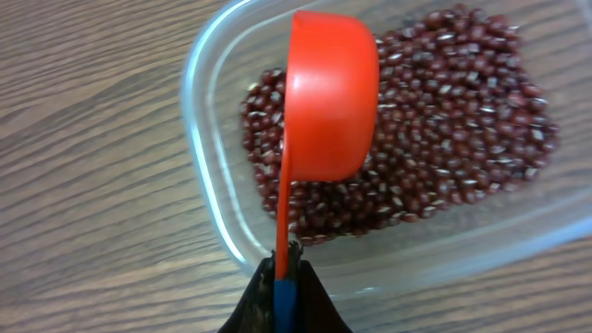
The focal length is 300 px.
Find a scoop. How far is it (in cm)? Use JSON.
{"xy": [331, 77], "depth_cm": 9.1}
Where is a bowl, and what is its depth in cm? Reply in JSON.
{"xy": [408, 257], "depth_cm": 16.9}
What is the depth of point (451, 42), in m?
0.14
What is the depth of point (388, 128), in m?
0.15
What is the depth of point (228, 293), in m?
0.17
